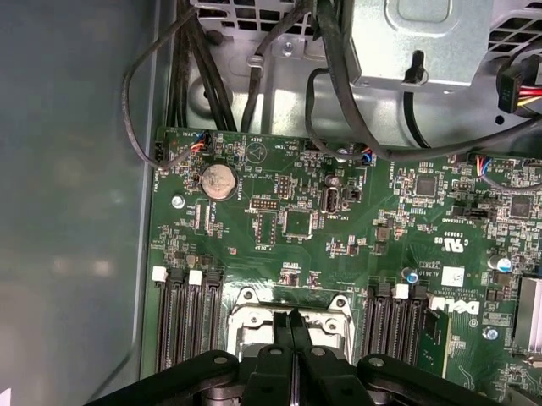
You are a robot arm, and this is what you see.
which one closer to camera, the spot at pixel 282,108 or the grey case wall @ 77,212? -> The grey case wall @ 77,212.
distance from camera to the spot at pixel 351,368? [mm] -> 103 millimeters.
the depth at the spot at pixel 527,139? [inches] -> 8.3 inches.
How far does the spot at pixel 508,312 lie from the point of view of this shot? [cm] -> 20.3 centimeters.
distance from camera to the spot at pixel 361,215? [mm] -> 201 millimeters.
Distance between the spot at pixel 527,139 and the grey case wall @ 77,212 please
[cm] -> 25.7 centimeters.
